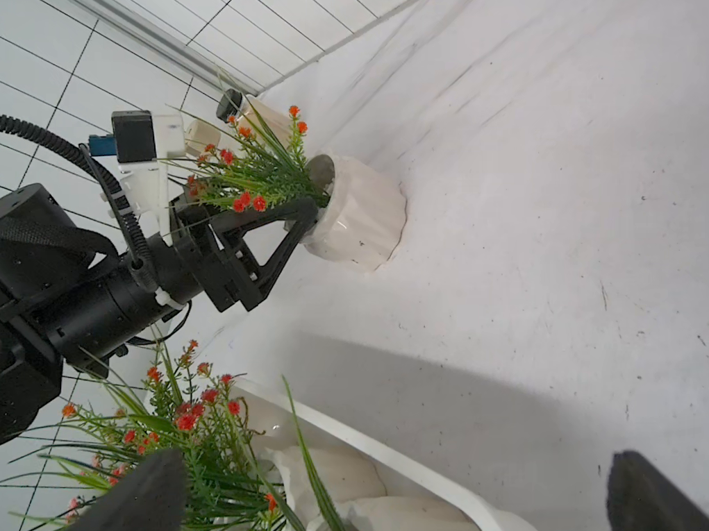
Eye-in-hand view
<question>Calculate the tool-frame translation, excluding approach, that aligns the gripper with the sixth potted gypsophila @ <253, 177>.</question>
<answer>left: 12.0 cm, down: 6.2 cm</answer>
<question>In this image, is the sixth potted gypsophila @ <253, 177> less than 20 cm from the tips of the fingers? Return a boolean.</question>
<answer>false</answer>
